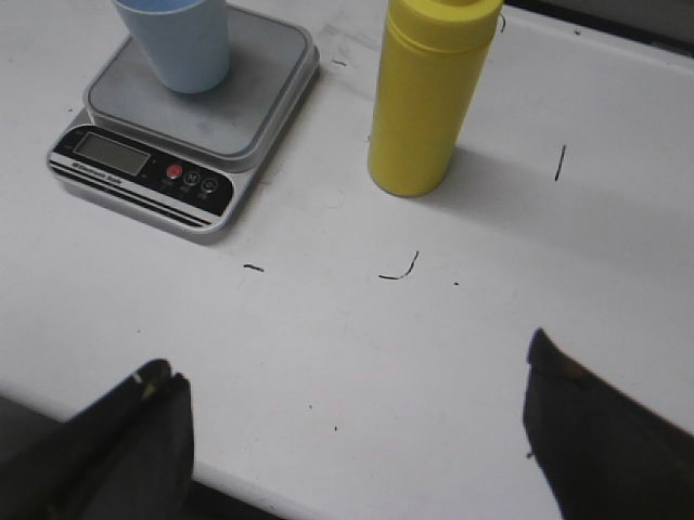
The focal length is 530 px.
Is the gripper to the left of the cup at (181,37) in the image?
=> Nope
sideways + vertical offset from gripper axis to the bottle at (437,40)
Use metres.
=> 0.045 metres right / 0.074 metres up
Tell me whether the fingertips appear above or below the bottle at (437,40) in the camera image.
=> Below
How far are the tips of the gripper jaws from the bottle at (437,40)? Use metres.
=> 0.222 metres
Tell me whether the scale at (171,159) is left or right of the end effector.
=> Left
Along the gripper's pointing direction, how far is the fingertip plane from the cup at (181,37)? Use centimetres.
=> 27.5 centimetres
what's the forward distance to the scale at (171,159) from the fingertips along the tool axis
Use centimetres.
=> 29.9 centimetres
